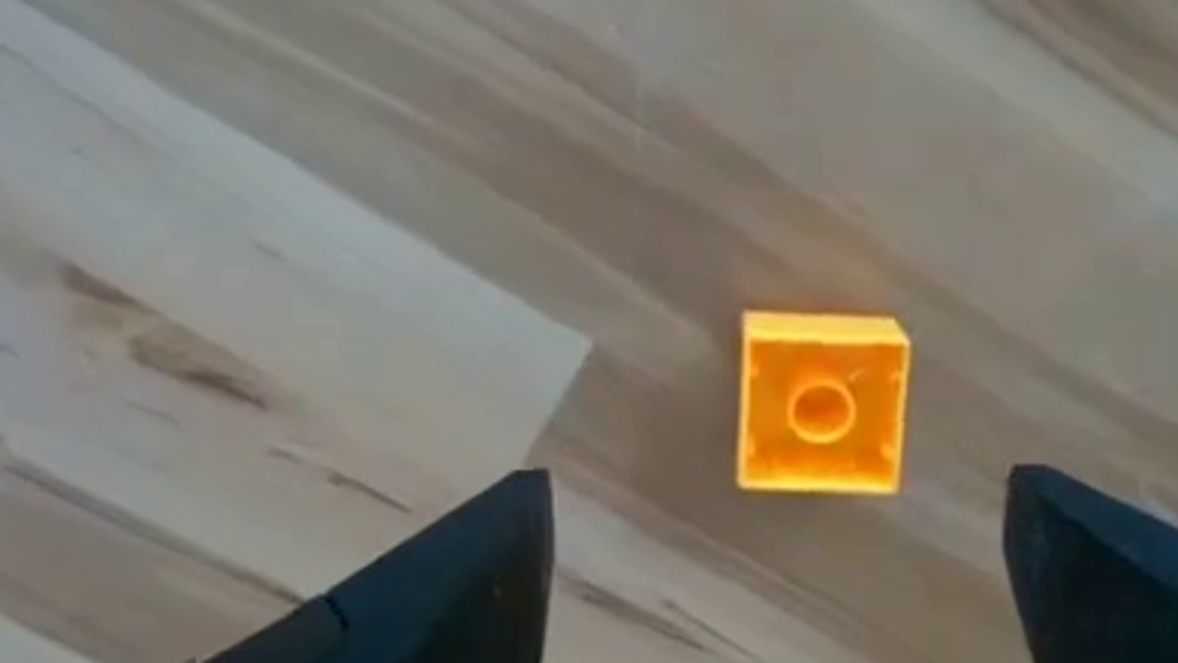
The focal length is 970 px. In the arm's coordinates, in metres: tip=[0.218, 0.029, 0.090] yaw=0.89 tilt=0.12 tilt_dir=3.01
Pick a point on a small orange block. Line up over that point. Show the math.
Small orange block: pixel (823, 402)
Spot straight below the gripper: (776, 331)
Gap right in the image ≈ 0.010 m
Gap up in the image ≈ -0.015 m
Image right, in the arm's axes = (cos(yaw), sin(yaw)) = (cos(0.89), sin(0.89)) = (0.629, 0.777)
Image up, in the arm's axes = (-sin(yaw), cos(yaw)) = (-0.777, 0.629)
Move = gap right × image right + gap up × image up = 0.010 × (0.629, 0.777) + (-0.015) × (-0.777, 0.629) = (0.018, -0.002) m
Goal = tip + move = (0.218, 0.029) + (0.018, -0.002) = (0.236, 0.027) m
Distance to move = √(0.018² + (-0.002)²) = 0.018 m
Lined up before the move (within 0.02 m)? 0.018 < 0.02, so yes
